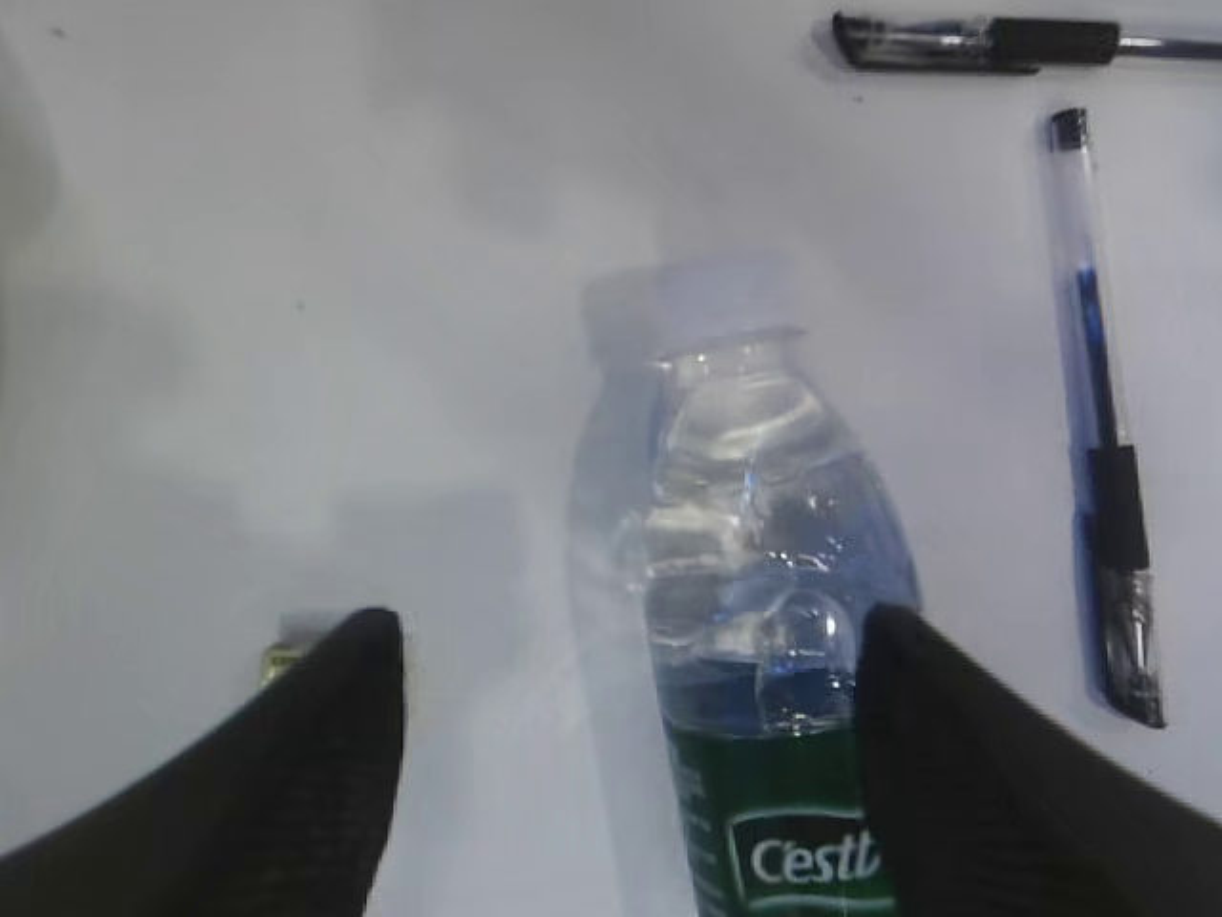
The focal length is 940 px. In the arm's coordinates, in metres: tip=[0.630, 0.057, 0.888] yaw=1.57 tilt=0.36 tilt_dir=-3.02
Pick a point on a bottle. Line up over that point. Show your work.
Bottle: pixel (791, 488)
Spot straight below the gripper: (643, 557)
Gap right in the image ≈ 0.034 m
Gap up in the image ≈ 0.017 m
Image right, in the arm's axes = (cos(yaw), sin(yaw)) = (cos(1.57), sin(1.57)) = (0.001, 1.000)
Image up, in the arm's axes = (-sin(yaw), cos(yaw)) = (-1.000, 0.001)
Move = gap right × image right + gap up × image up = 0.034 × (0.001, 1.000) + 0.017 × (-1.000, 0.001) = (-0.017, 0.034) m
Target = tip + move = (0.630, 0.057) + (-0.017, 0.034) = (0.613, 0.091) m
Length of the move = √((-0.017)² + 0.034²) = 0.038 m
Lined up before moving (within 0.02 m)? 0.038 ≥ 0.02, so no
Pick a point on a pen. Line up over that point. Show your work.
Pen: pixel (1117, 549)
Spot straight below the gripper: (643, 557)
Gap right in the image ≈ 0.109 m
Gap up in the image ≈ 0.003 m
Image right, in the arm's axes = (cos(yaw), sin(yaw)) = (cos(1.57), sin(1.57)) = (0.001, 1.000)
Image up, in the arm's axes = (-sin(yaw), cos(yaw)) = (-1.000, 0.001)
Move = gap right × image right + gap up × image up = 0.109 × (0.001, 1.000) + 0.003 × (-1.000, 0.001) = (-0.003, 0.109) m
Target = tip + move = (0.630, 0.057) + (-0.003, 0.109) = (0.627, 0.166) m
Length of the move = √((-0.003)² + 0.109²) = 0.109 m
Lined up before moving (within 0.02 m)? 0.109 ≥ 0.02, so no
